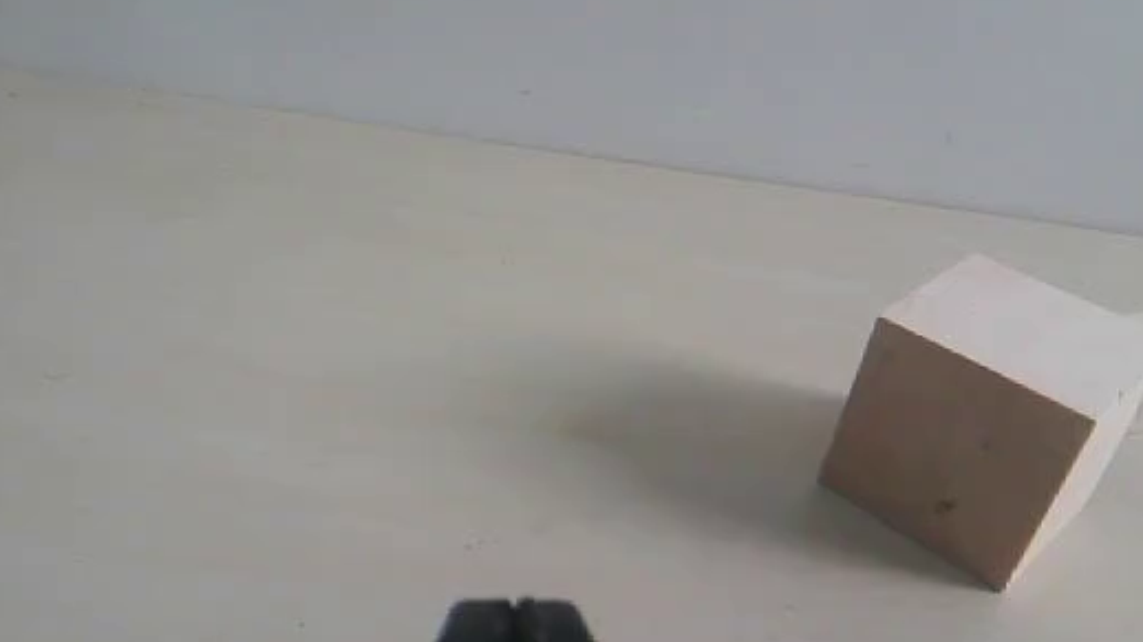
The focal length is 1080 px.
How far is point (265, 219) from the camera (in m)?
0.555
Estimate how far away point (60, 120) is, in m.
0.623
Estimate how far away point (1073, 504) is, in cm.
41.5
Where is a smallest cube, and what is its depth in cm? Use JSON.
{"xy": [998, 387], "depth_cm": 36.5}
